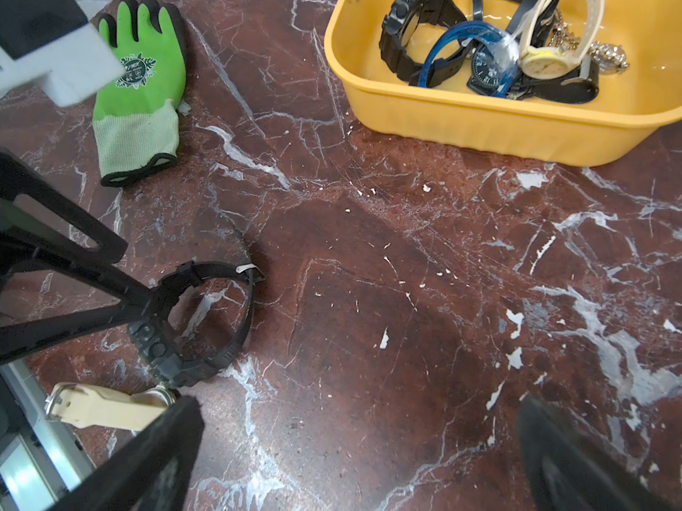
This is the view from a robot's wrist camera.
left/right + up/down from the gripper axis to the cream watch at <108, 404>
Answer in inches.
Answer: 6.2 left, then 3.8 down
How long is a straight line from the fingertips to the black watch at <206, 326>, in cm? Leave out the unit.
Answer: 18.7
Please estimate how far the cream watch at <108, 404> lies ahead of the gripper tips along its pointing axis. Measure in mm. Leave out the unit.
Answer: 71
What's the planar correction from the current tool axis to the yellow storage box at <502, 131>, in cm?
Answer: 9.8 right, then 4.5 up
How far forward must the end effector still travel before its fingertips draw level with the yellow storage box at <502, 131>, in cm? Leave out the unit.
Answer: 16.4
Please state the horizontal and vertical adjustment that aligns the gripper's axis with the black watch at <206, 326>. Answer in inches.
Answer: 4.5 left, then 3.2 down
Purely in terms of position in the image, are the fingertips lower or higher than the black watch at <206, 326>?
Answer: lower
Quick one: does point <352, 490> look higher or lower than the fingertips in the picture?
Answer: lower
